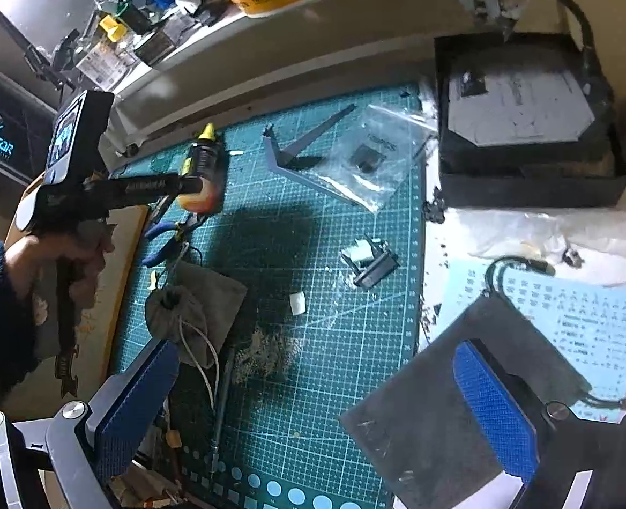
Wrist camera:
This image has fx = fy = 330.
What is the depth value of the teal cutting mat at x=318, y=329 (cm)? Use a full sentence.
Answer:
The depth of the teal cutting mat at x=318, y=329 is 26.1 cm.
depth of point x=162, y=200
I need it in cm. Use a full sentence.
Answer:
The z-distance from the camera to point x=162, y=200 is 42.3 cm.
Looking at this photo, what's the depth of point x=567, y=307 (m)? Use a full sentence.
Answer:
Relative to the camera, point x=567, y=307 sits at a depth of 0.176 m.
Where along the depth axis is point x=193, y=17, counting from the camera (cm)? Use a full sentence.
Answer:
The camera is separated from point x=193, y=17 by 27.1 cm.
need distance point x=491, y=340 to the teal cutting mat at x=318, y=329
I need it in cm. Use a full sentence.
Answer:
From point x=491, y=340 to the teal cutting mat at x=318, y=329 it is 13.3 cm.
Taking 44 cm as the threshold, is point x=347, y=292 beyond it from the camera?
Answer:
no
